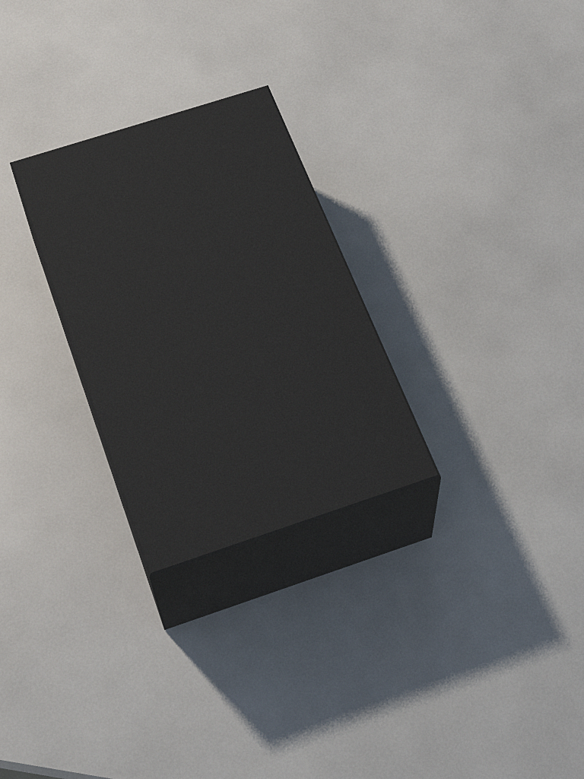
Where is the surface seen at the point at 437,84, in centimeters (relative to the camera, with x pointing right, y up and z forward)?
(5.5, 11.5, 59.5)

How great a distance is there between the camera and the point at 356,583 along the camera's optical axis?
50.5 centimetres

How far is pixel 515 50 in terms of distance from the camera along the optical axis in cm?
60.2

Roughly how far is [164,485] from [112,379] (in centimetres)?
3.9

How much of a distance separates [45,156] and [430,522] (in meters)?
0.175

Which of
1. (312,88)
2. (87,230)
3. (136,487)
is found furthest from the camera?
(312,88)

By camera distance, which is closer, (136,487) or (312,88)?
(136,487)

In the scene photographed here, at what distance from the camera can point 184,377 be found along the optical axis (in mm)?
485

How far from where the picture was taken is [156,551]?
0.459m

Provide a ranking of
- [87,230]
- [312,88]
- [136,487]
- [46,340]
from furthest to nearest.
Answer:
[312,88] > [46,340] > [87,230] > [136,487]

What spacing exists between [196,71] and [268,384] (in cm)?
16.9

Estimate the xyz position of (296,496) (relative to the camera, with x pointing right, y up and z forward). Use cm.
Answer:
(0.1, -3.1, 46.6)

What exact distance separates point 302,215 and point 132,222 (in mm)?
55

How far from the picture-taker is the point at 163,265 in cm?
50.3

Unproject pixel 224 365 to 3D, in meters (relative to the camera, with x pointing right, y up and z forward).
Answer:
(-0.021, 0.007, 0.486)

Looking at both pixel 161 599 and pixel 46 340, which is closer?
pixel 161 599

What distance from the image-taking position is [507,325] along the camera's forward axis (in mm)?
547

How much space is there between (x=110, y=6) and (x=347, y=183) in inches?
4.87

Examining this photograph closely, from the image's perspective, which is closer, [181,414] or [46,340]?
[181,414]

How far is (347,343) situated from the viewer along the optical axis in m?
0.489

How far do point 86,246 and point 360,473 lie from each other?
118mm

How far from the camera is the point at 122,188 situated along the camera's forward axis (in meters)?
0.517

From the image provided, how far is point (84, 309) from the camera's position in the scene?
497mm
